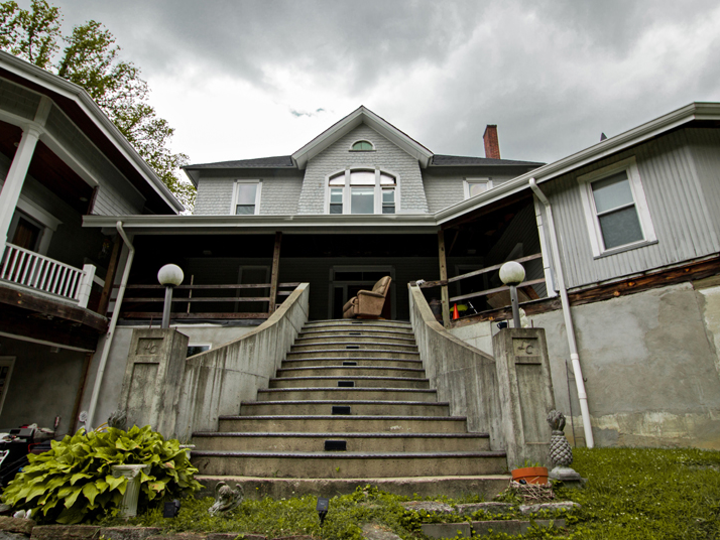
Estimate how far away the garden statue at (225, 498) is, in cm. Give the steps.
Edge pixels: (239, 483), (211, 515)
Physical size ≈ 34.2 cm
Size in the image = √((239 − 211)² + (515 − 483)²) = 43 px
Focal length ≈ 400 px
Distance from the camera = focal length × physical size ÷ size in the image = 400 × 34.2 ÷ 43 = 318.1 cm
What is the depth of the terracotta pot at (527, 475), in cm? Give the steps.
Edge pixels: (511, 475), (548, 475)
Physical size ≈ 31.3 cm
Size in the image = 548 − 511 = 37 px
Distance from the camera = focal length × physical size ÷ size in the image = 400 × 31.3 ÷ 37 = 338.4 cm
